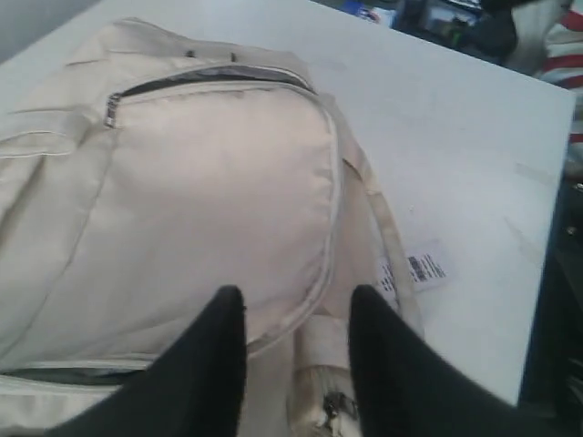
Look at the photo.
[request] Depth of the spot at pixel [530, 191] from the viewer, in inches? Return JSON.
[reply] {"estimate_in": 22.5}
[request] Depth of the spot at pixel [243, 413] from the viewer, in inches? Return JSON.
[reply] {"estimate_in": 8.8}
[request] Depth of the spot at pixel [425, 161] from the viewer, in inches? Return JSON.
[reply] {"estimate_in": 23.6}
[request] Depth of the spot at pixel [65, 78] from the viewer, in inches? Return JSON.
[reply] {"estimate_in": 17.6}
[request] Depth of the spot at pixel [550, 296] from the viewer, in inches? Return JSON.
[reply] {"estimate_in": 19.3}
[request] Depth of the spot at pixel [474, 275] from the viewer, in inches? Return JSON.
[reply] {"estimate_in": 19.4}
